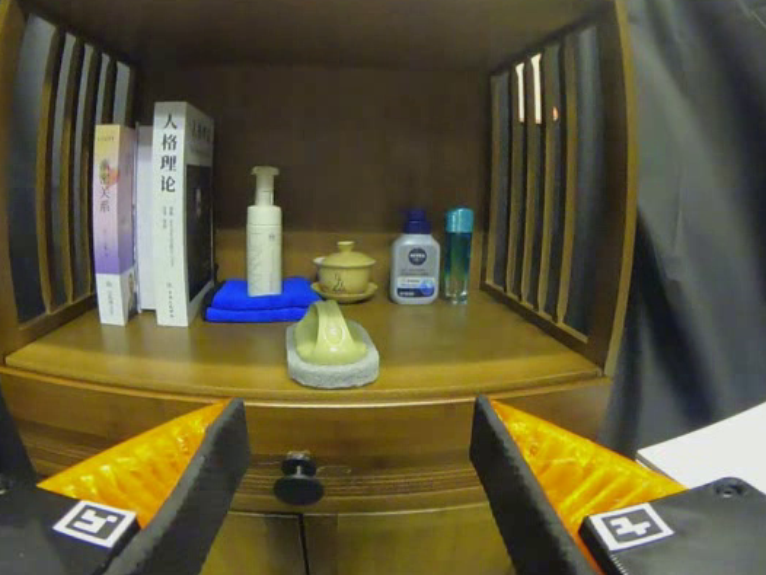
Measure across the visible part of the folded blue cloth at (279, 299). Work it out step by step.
Actual span ≈ 12.1 cm
Edges: (213, 299), (319, 299)
Span in pixels = 319 - 213 = 106 px
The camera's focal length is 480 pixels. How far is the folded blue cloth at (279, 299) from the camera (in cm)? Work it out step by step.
Depth = focal length * actual span / span in pixels = 480 * 12.1 / 106 = 54.8 cm
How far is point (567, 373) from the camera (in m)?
0.366
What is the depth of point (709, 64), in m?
0.865
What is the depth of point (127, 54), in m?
0.541
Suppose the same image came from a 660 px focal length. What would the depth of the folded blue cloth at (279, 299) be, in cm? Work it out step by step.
Depth = focal length * actual span / span in pixels = 660 * 12.1 / 106 = 75.3 cm
